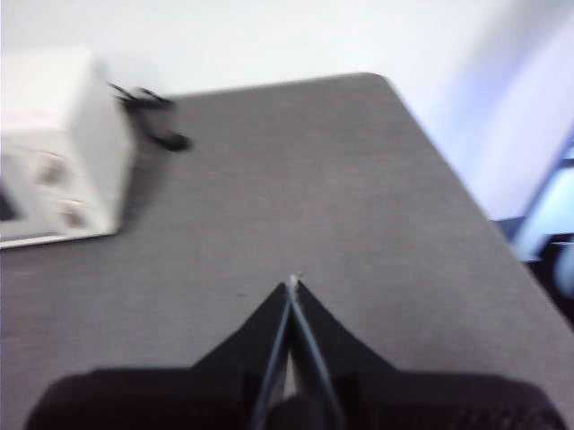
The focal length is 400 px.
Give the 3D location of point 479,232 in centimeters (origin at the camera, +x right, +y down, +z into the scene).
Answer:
(26.9, 2.8, 59.1)

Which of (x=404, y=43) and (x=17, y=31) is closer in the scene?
(x=17, y=31)

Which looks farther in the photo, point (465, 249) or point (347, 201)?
point (347, 201)

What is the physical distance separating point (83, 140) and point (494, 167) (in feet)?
3.790

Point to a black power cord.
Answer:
[173, 141]

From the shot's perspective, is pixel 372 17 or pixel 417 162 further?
pixel 372 17

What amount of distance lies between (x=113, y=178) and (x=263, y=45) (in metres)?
0.434

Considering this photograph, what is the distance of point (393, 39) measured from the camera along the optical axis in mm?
869

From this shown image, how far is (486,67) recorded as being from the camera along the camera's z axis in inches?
38.14

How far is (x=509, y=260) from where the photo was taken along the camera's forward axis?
1.821 ft

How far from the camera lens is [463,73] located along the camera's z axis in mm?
964

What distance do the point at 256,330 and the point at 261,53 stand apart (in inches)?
32.56

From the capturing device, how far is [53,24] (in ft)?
2.337

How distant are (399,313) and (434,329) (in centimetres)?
4.3

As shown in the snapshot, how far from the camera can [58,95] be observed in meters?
0.465

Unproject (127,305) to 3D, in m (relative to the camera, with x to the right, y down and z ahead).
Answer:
(-0.207, 0.114, 0.505)

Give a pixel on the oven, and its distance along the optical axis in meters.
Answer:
[53, 152], 0.443 meters

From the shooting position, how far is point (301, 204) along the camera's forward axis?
62.7 cm

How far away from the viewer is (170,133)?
73.5 centimetres
